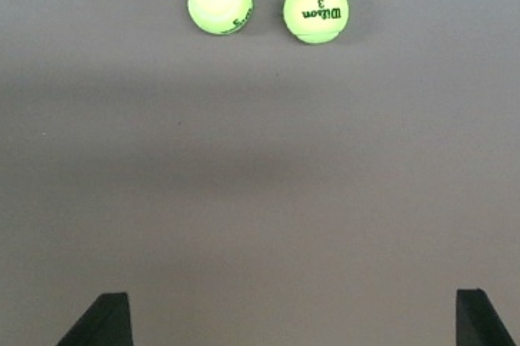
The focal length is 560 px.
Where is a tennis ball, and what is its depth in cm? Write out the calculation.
Pixel: (316, 10)
Endpoints: (283, 11), (347, 11)
Apparent span = 347 - 283 = 64 px
Physical span ≈ 6.6 cm
Distance from the camera = focal length * physical span / apparent span = 560 * 6.6 / 64 = 57.8 cm
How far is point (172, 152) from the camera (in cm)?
65.3
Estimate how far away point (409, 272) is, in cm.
67.4
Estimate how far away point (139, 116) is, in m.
0.646
